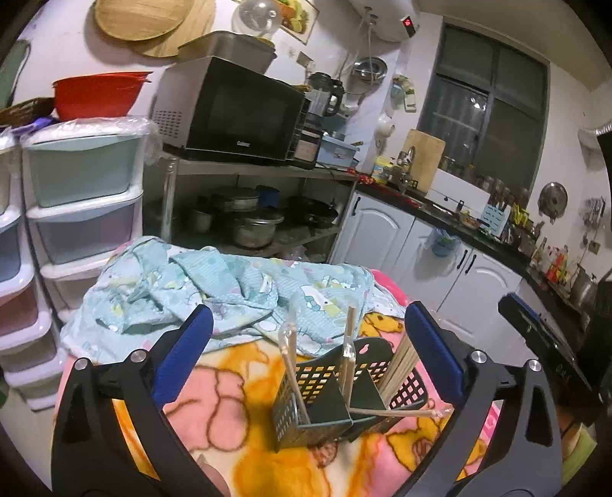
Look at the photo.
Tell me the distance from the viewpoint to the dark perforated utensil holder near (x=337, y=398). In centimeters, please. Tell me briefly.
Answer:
The dark perforated utensil holder near (x=337, y=398) is at a depth of 22.9 centimeters.
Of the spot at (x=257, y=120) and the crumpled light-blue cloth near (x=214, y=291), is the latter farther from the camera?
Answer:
No.
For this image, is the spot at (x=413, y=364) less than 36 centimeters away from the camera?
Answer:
Yes.
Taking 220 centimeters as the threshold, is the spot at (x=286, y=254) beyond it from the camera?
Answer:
No.
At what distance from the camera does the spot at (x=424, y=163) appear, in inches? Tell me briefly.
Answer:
The distance from the camera to the spot at (x=424, y=163) is 64.9 inches.
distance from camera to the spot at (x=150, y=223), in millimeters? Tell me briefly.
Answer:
Seen from the camera, the spot at (x=150, y=223) lies at a depth of 733 millimeters.
